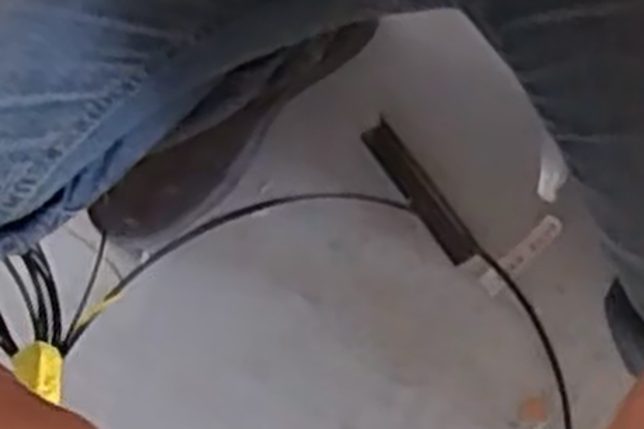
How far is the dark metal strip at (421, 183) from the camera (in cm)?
76.7
